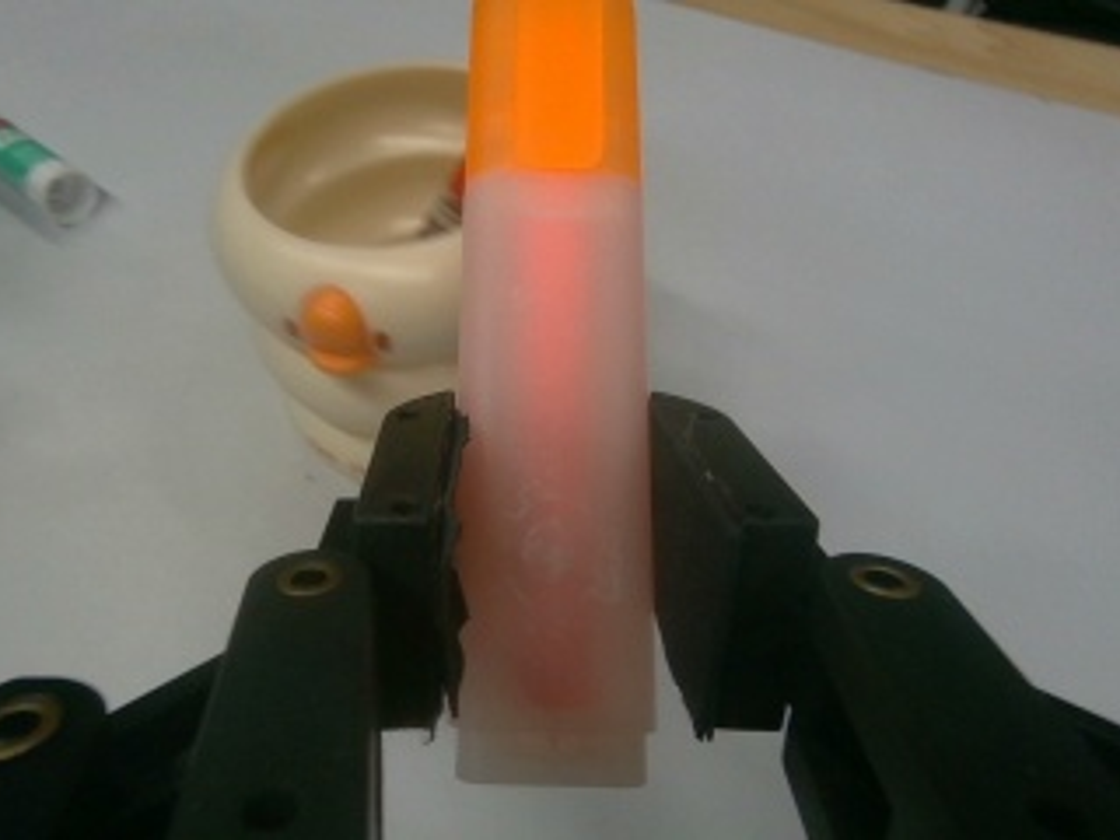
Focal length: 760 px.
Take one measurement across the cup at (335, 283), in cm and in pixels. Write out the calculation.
Actual size ≈ 10.9 cm
Edges: (331, 456), (340, 78)
Size in the image = √((340 - 331)² + (456 - 78)²) = 378 px
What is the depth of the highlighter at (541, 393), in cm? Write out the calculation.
Actual size ≈ 2.2 cm
Edges: (460, 393), (649, 393)
Size in the image = 649 - 460 = 189 px
Distance from the camera = focal length · actual size / size in the image = 760 · 2.2 / 189 = 8.8 cm
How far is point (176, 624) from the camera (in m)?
0.228
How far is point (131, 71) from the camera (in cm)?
42.2
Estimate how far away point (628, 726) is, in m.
0.081
